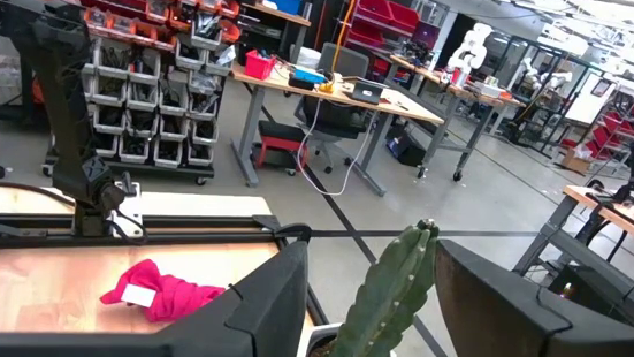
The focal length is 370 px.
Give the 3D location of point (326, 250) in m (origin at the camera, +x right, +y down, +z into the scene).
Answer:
(0.059, 0.445, 2.279)

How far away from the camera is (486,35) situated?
11.000 ft

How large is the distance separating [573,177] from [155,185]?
5.707m

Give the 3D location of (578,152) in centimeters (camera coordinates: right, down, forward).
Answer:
(386.0, -38.2, 529.5)

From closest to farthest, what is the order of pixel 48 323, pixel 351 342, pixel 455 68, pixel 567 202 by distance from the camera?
pixel 351 342 < pixel 48 323 < pixel 567 202 < pixel 455 68

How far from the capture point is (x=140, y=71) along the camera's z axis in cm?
207.1

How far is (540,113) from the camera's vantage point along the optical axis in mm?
5570

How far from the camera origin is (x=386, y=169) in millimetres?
3752

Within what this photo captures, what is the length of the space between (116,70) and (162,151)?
53.3 centimetres

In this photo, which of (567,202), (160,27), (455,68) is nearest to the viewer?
(160,27)

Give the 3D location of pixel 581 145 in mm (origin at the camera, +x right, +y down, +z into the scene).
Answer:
(3890, -482, 5267)

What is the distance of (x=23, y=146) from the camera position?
2.235 meters

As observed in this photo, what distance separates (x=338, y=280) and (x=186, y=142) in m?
1.267

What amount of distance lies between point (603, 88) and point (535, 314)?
6.458 meters

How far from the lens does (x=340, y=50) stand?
3020 millimetres

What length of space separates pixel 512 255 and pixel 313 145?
6.395 feet

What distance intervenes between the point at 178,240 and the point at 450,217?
9.566 feet

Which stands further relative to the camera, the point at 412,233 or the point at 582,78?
the point at 582,78

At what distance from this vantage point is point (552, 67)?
5233mm

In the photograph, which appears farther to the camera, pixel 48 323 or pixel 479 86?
pixel 479 86

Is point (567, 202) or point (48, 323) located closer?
point (48, 323)

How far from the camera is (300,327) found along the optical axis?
0.092 m

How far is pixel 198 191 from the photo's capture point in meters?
2.400
